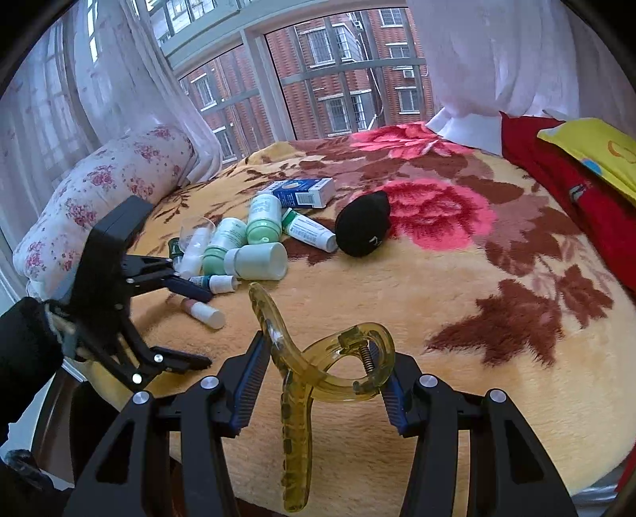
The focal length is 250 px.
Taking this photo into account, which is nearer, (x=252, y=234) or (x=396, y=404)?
(x=396, y=404)

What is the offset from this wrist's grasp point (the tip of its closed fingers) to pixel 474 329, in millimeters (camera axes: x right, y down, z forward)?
(109, 2, 18)

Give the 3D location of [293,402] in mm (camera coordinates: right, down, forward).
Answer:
(-11, 52, 90)

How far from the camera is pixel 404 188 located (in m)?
0.337

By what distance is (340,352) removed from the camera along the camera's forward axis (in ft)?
0.334

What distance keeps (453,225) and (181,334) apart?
1.073 feet

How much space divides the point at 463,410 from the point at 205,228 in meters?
0.399

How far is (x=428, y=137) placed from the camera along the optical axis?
45.8cm

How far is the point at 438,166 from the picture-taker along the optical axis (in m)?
0.373

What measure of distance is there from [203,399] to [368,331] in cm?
7.1

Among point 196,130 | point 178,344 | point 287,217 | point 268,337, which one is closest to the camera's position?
point 268,337

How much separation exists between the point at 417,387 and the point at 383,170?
415 mm

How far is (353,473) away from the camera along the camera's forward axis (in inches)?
3.80

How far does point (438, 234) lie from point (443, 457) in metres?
0.259

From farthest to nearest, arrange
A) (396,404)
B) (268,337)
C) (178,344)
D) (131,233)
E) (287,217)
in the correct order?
(287,217)
(178,344)
(131,233)
(268,337)
(396,404)

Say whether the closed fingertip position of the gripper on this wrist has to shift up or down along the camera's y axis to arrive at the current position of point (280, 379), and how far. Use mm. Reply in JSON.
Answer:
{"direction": "down", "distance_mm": 33}

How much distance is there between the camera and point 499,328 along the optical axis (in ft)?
0.454

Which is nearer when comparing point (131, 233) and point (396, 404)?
point (396, 404)

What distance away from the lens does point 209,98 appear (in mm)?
647

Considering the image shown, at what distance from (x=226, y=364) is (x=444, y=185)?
371 mm

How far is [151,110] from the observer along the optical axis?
21.09 inches

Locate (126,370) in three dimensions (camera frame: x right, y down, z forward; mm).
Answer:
(-144, 71, 129)

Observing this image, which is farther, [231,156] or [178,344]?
[231,156]

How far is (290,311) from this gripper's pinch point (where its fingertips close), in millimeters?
90

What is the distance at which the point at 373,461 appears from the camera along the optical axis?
0.099 metres

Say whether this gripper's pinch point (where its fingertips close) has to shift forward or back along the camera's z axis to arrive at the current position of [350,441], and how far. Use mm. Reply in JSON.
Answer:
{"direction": "back", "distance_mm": 19}

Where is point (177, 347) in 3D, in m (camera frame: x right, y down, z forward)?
(-0.134, 0.067, 0.195)
